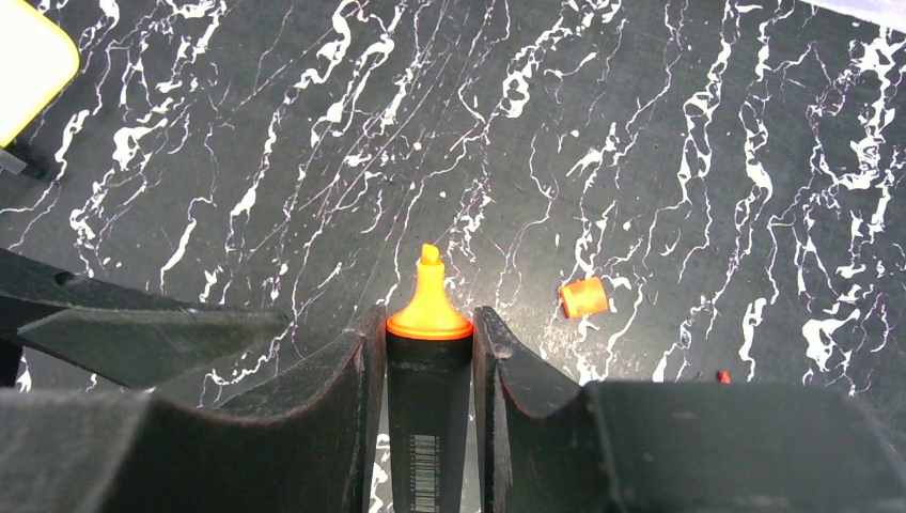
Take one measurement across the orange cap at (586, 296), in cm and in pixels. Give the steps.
Physical span ≈ 3.2 cm
Opposite edges: (563, 303), (603, 292)
Span in the image = √((603 - 563)² + (303 - 292)²) = 41 px
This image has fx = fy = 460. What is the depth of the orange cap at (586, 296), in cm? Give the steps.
Distance = focal length · physical span / span in the image = 460 · 3.2 / 41 = 35.9 cm
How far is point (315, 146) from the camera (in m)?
0.40
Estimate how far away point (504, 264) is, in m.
0.38
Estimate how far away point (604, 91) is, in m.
0.40
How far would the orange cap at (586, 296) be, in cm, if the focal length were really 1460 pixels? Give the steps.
Distance = focal length · physical span / span in the image = 1460 · 3.2 / 41 = 114.0 cm
